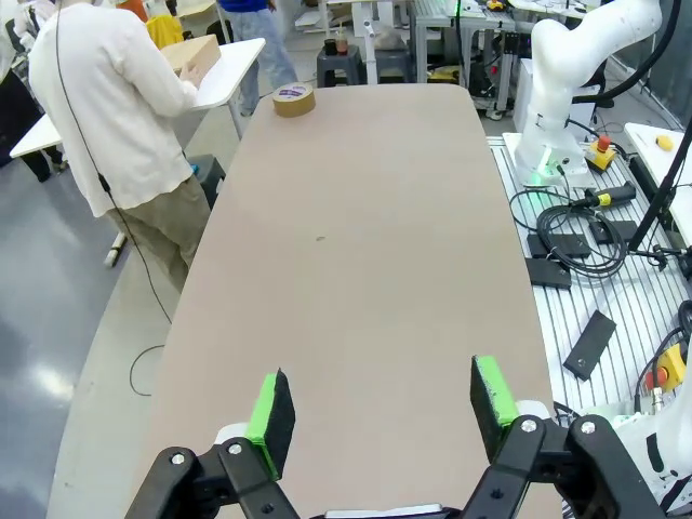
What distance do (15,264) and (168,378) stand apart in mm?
2514

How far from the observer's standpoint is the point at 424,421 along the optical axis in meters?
0.485

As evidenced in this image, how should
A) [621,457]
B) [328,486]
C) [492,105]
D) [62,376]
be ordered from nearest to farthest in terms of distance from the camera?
[621,457] → [328,486] → [62,376] → [492,105]

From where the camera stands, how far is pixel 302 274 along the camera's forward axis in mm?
658

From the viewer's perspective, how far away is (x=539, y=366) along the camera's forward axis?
0.509 metres

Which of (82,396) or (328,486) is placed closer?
(328,486)

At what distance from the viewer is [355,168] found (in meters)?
0.814

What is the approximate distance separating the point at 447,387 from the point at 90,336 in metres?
1.823

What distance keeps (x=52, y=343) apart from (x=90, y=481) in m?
0.818

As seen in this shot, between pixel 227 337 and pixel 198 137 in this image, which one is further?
pixel 198 137

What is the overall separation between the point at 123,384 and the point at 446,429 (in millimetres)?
1524

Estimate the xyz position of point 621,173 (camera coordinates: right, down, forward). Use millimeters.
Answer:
(831, -266, 938)

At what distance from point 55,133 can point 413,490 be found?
1.687 m

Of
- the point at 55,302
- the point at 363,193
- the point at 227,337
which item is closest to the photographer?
the point at 227,337

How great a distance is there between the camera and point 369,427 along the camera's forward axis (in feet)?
1.604

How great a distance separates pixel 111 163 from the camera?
0.860 meters

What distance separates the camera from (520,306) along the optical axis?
572 mm

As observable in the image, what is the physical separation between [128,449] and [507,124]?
9.127 ft

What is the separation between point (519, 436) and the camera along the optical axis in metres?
0.086

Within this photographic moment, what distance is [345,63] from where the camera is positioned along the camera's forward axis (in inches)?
95.62

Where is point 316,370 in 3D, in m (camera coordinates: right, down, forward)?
(-0.038, 0.154, 0.548)

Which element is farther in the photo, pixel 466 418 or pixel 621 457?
pixel 466 418

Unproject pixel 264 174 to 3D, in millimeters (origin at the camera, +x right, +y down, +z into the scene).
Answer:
(-171, -194, 835)
